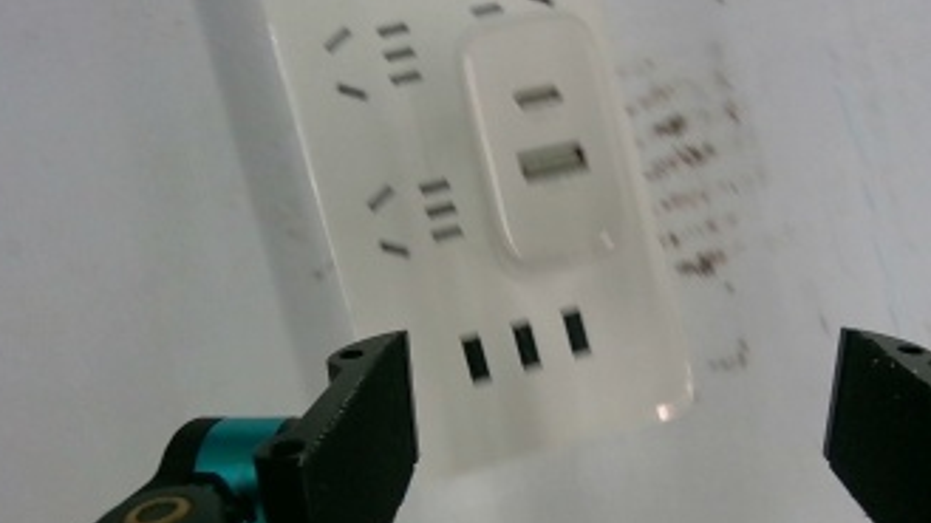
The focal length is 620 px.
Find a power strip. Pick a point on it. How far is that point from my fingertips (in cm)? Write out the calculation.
Where the fingertips would meet: at (605, 368), depth ≈ 11.2 cm
Power strip: at (459, 108), depth ≈ 16.2 cm
Ahead = object depth − fingertip depth = 16.2 − 11.2 = 5.0 cm
Right of the fingertips ≈ -3.4 cm
Down from the fingertips ≈ -6.6 cm
Straight-line distance = √(ahead² + right² + down²) = √(5.0² + (-3.4)² + (-6.6)²) = 9.0 cm
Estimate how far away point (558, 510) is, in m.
0.20
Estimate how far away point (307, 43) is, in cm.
15.7
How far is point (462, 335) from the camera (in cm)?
16.3
